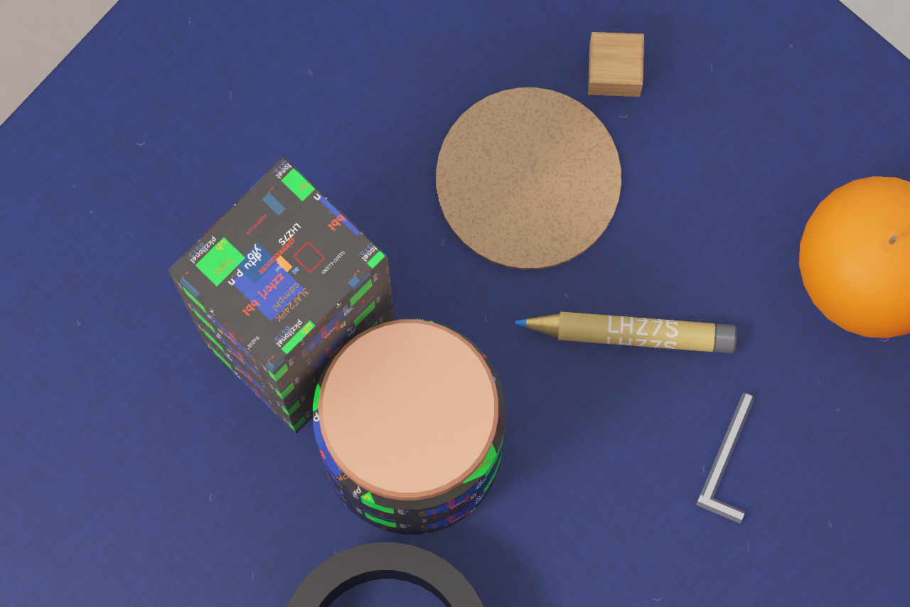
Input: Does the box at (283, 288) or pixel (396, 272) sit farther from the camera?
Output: Pixel (396, 272) is the farther one.
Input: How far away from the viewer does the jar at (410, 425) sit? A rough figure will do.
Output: 5 feet, roughly.
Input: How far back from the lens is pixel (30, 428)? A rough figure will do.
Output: About 5 feet.
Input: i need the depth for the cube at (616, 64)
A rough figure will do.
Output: Estimated at 5 feet.
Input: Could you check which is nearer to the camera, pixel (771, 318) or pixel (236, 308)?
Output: It looks like pixel (236, 308) is nearer.
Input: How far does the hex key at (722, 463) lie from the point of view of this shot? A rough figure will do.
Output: It's roughly 5 feet from the lens.
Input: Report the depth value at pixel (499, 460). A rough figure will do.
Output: Approximately 5 feet.
